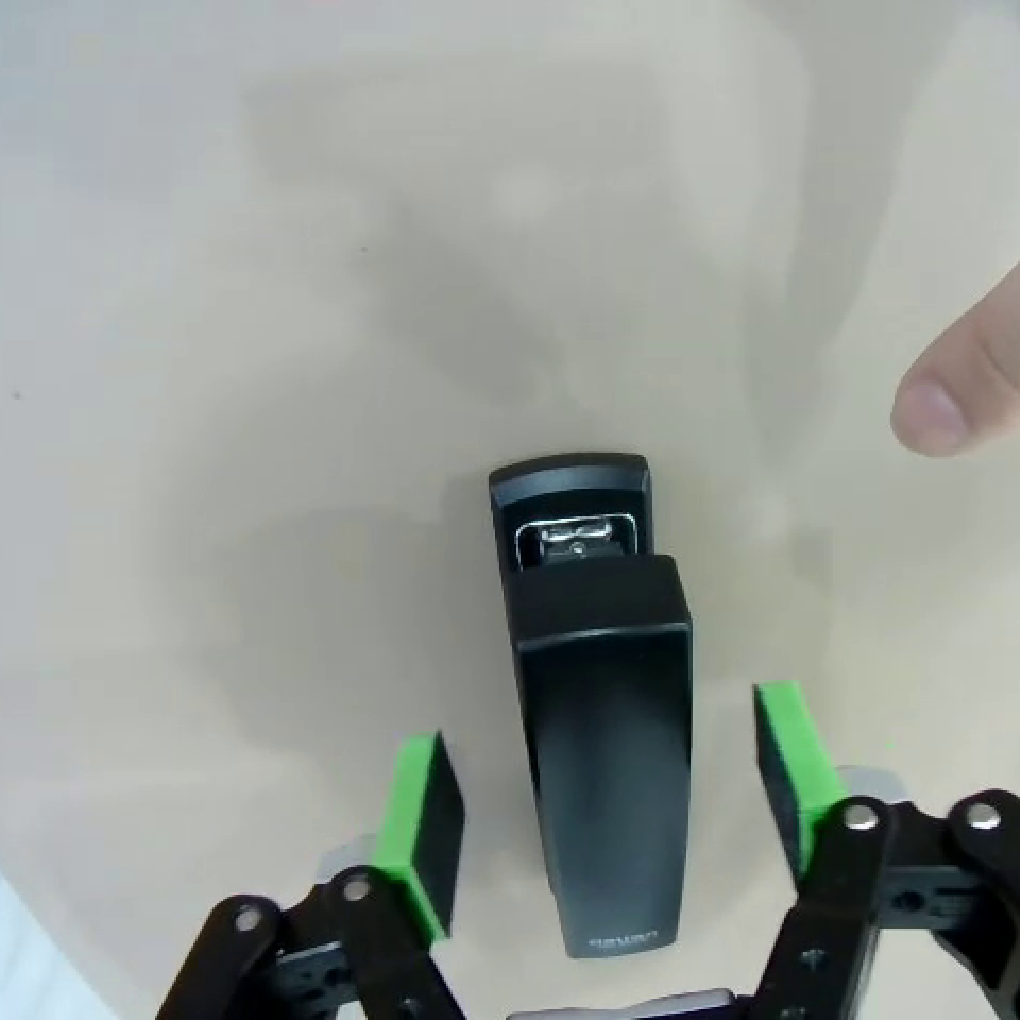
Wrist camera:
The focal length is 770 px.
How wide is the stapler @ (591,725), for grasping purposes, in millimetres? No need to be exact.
That'd be about 28mm.

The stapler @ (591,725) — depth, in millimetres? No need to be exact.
That's 121mm.

